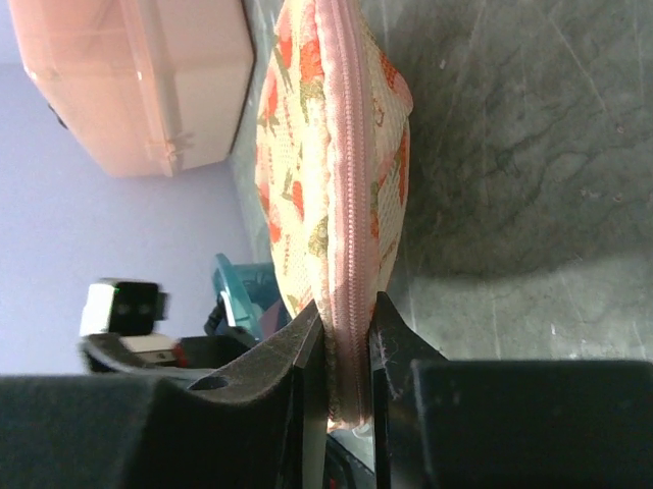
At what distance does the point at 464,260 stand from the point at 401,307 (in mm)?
84

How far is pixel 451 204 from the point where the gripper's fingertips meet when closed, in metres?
0.077

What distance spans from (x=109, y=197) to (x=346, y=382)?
32.79 inches

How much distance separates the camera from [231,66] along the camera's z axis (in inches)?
19.04

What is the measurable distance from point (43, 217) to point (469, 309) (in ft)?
2.695

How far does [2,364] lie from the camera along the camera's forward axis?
0.757m

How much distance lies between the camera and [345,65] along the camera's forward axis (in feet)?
0.347

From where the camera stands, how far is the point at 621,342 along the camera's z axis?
0.126 metres

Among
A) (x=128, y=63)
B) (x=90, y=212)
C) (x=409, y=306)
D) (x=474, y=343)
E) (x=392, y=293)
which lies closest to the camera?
(x=474, y=343)

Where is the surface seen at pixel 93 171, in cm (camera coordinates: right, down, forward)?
(-41.7, -13.2, 83.9)

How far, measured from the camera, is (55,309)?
788 mm

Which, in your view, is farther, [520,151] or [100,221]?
[100,221]

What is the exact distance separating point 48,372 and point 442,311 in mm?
770

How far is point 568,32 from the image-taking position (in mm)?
121

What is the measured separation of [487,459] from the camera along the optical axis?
0.093ft

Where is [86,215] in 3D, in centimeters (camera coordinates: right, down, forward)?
(-42.1, -5.1, 82.3)

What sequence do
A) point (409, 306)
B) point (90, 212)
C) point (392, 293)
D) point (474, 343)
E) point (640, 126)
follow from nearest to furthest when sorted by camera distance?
point (640, 126)
point (474, 343)
point (409, 306)
point (392, 293)
point (90, 212)

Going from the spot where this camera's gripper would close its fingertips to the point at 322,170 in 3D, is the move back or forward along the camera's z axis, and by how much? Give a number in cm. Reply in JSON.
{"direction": "back", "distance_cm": 4.1}

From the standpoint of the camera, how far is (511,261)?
0.166 meters

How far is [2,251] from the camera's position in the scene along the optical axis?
784 millimetres

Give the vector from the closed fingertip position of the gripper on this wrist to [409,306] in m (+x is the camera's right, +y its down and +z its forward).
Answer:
(0.041, 0.019, 0.112)

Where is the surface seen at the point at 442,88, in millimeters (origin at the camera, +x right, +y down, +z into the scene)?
(50, -67, 185)

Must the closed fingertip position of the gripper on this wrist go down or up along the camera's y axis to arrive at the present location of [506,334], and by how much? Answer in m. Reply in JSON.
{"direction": "down", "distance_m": 0.020}

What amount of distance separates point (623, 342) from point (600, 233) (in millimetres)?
34

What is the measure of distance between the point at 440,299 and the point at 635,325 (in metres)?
0.110

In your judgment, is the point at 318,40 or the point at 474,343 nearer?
the point at 318,40

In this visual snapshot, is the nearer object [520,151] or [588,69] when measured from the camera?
[588,69]
